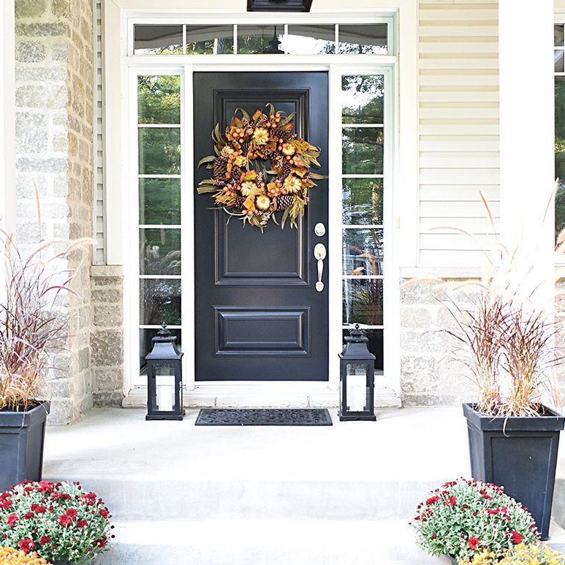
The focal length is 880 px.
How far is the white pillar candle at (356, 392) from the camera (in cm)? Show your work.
Edges: (357, 373), (356, 411)
True span ~ 20.3 cm
Apparent span = sqrt((357 - 356)**2 + (411 - 373)**2) = 38 px
Depth = focal length * true span / apparent span = 880 * 20.3 / 38 = 470.1 cm
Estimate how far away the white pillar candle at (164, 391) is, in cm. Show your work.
Edges: (165, 375), (165, 411)
True span ~ 19.6 cm
Apparent span = 411 - 375 = 36 px
Depth = focal length * true span / apparent span = 880 * 19.6 / 36 = 479.1 cm
